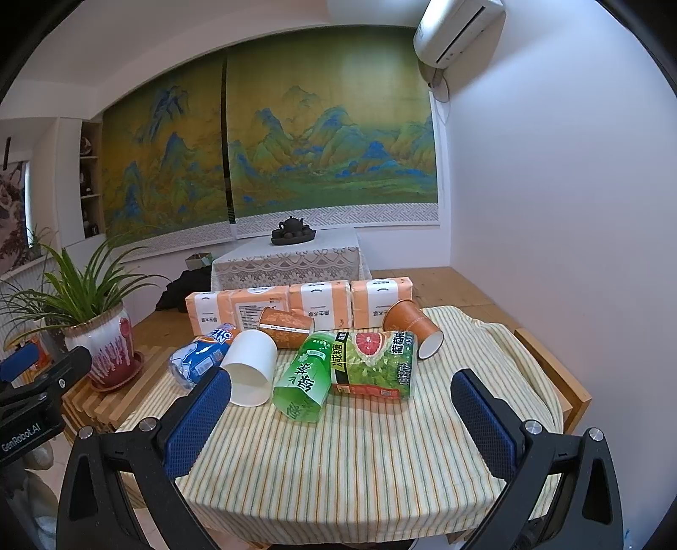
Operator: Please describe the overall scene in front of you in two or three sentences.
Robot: A table with a striped cloth stands in a white-walled room, with cups, bottles or similar packaging and a row of orange-and-white packs grouped on it. A leafy potted plant is on the left, and behind the table is a lace-covered surface with a dark teapot-like object on it. Large blue-and-green mountain landscape panels cover the back wall, and an air conditioner is mounted high on the right.
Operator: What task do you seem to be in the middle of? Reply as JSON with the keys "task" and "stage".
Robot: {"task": "probably picking up or sorting the items on the table", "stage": "nothing grasped yet"}
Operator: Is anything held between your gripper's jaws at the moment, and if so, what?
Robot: No, your jaws are open and nothing is held between them.
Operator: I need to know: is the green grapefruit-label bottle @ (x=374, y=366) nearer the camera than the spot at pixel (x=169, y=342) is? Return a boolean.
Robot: True
